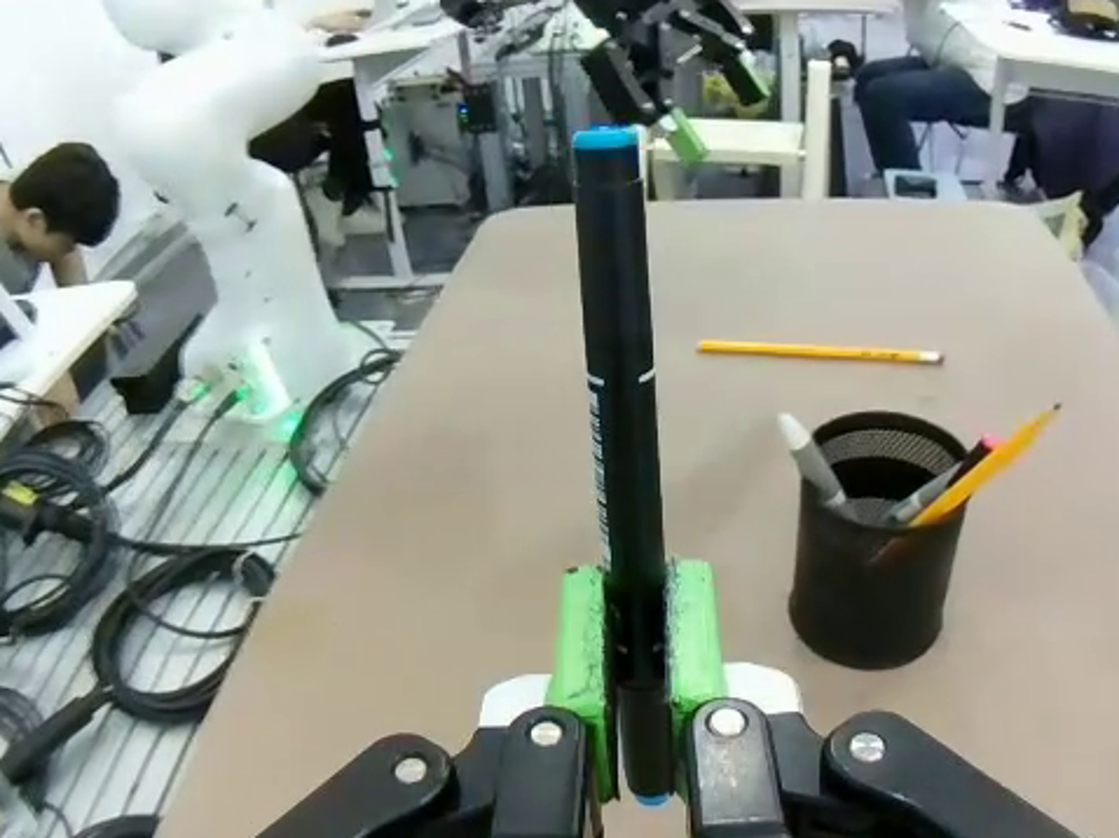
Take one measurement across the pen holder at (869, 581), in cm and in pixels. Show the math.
Real size ≈ 12.4 cm
Edges: (865, 667), (891, 413)
Size in the image = √((891 − 865)² + (667 − 413)²) = 255 px
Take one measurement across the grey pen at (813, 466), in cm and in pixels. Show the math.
Real size ≈ 5.2 cm
Edges: (782, 414), (843, 517)
Size in the image = √((843 − 782)² + (517 − 414)²) = 120 px
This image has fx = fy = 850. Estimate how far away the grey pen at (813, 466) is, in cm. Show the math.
Distance from the camera = focal length × real size ÷ size in the image = 850 × 5.2 ÷ 120 = 36.8 cm
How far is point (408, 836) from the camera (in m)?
0.092
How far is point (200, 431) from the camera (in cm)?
80.7
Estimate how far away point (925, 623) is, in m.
0.386
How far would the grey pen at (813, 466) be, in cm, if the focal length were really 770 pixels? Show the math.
Distance from the camera = focal length × real size ÷ size in the image = 770 × 5.2 ÷ 120 = 33.4 cm
